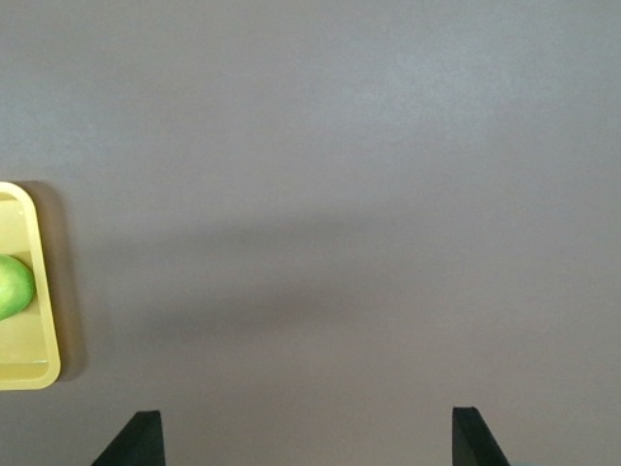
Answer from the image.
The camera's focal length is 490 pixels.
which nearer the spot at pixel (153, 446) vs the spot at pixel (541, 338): the spot at pixel (153, 446)
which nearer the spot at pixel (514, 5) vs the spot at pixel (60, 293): the spot at pixel (514, 5)
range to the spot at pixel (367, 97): 56 centimeters
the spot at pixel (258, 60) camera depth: 57 centimeters
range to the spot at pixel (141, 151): 60 centimeters
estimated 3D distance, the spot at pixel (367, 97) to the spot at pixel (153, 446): 49 centimeters
